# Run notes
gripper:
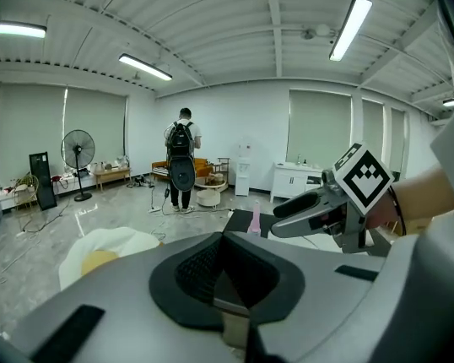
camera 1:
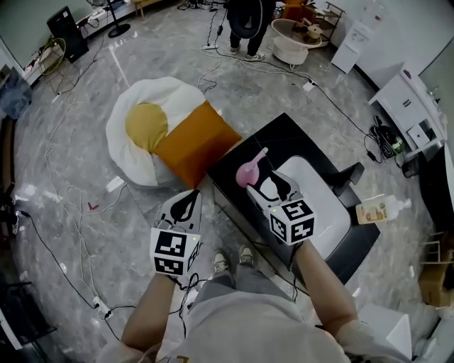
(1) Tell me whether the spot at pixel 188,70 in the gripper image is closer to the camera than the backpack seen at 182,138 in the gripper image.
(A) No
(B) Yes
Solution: (A)
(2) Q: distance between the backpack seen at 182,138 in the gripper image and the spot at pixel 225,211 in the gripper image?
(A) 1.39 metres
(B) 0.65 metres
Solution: (A)
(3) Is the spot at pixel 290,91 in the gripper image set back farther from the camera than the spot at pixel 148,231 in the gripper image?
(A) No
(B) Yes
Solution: (B)
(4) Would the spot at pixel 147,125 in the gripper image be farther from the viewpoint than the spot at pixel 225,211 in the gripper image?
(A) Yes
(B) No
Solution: (A)
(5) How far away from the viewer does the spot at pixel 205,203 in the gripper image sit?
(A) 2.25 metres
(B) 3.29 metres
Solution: (A)
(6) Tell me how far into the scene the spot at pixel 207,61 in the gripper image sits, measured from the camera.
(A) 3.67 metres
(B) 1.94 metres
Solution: (B)
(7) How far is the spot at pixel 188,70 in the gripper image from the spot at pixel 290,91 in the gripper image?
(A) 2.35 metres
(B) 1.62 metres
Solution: (A)
